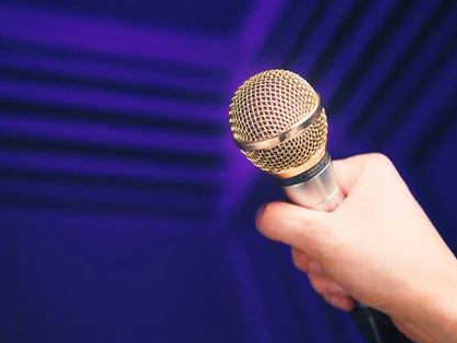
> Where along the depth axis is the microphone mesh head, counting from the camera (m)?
0.515
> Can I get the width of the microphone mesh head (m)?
0.050
